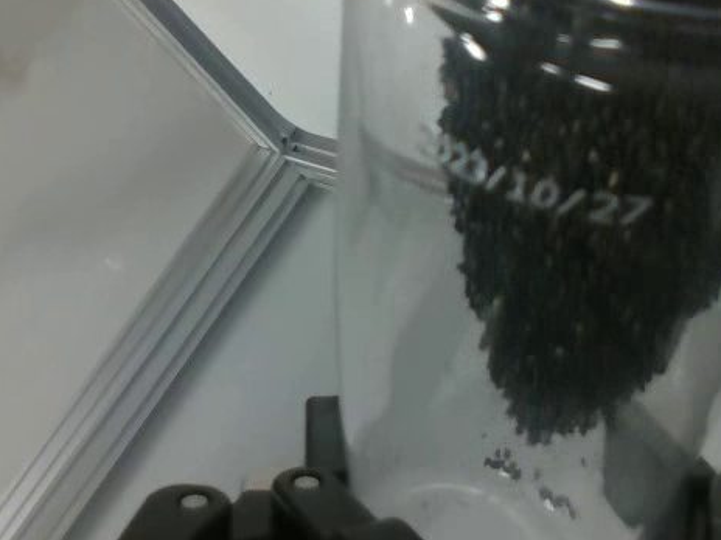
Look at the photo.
the spot at [129, 292] range from camera (meters)	1.19
the spot at [221, 140] range from camera (meters)	1.27
the spot at [78, 236] range from camera (meters)	1.32
the spot at [64, 438] range from camera (meters)	0.98
